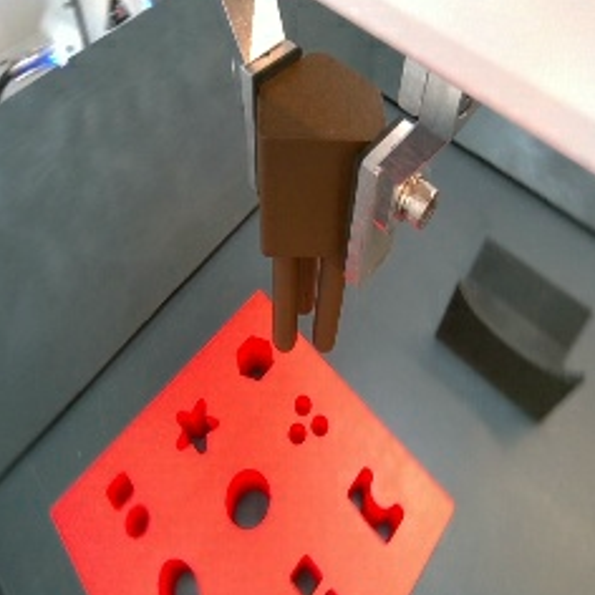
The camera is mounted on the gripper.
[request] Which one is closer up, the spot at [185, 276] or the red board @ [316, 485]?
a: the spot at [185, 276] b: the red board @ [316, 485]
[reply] b
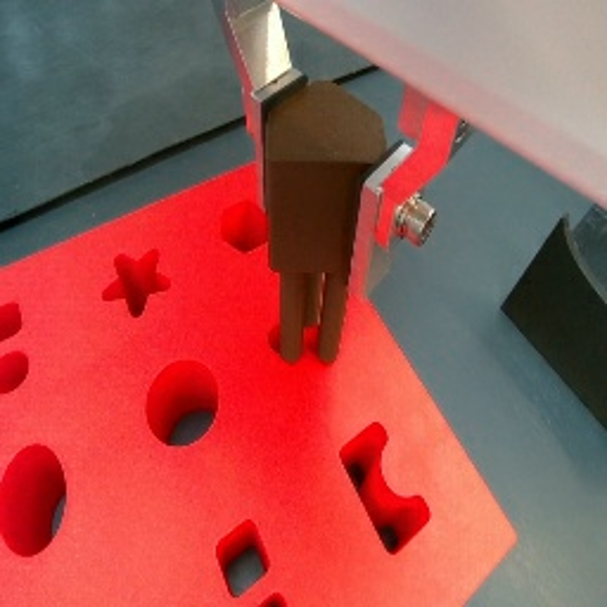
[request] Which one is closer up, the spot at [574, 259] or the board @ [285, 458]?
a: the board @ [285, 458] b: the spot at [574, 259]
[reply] a
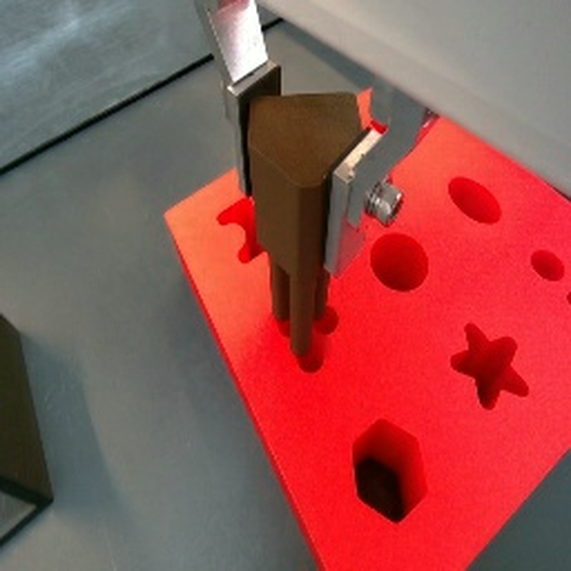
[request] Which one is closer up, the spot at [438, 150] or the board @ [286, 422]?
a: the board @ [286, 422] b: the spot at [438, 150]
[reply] a
